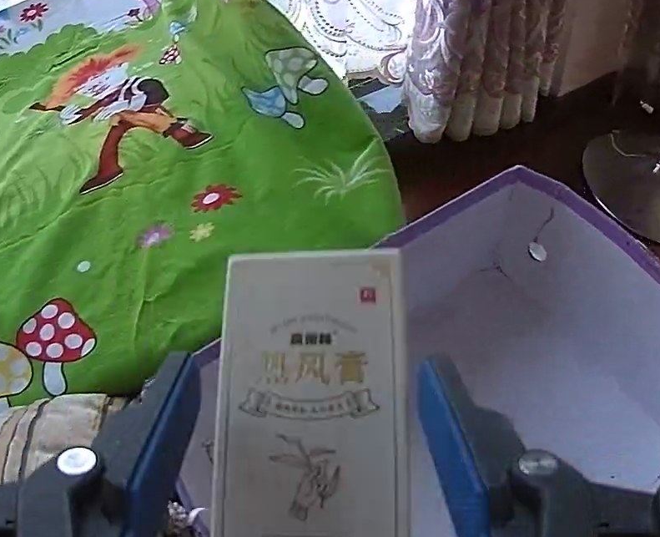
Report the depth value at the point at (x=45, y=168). 40.9 centimeters
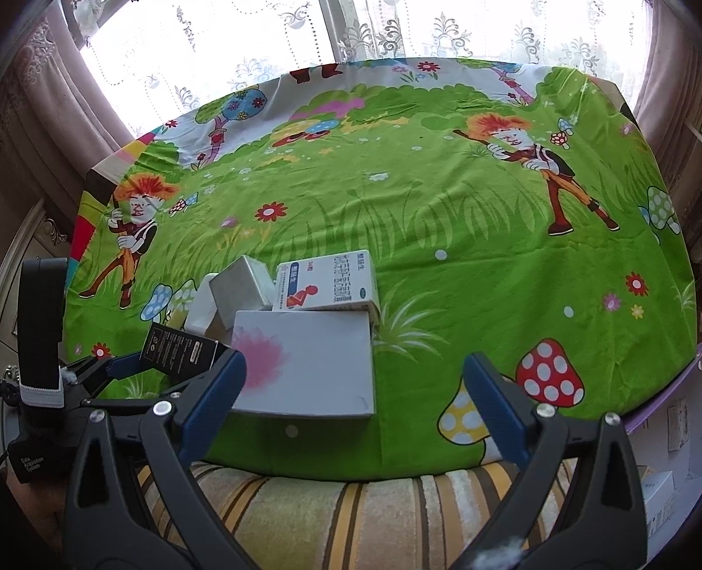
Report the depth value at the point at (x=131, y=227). 33.5 centimeters
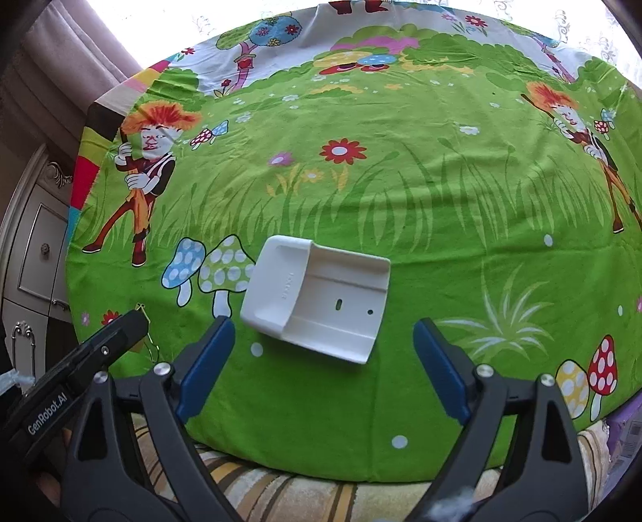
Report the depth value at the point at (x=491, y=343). 12.2 centimeters
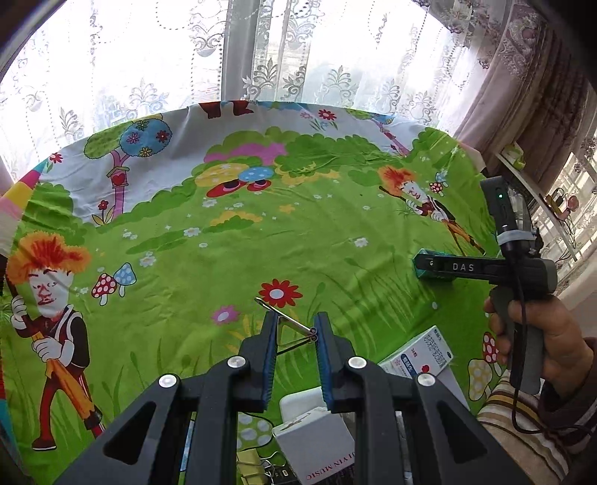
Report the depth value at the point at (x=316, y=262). 25.5 centimeters
